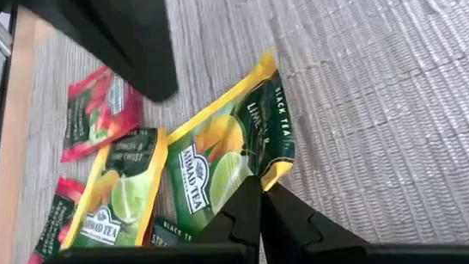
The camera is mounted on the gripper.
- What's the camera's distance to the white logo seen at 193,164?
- 140 mm
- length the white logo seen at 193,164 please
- 32 mm
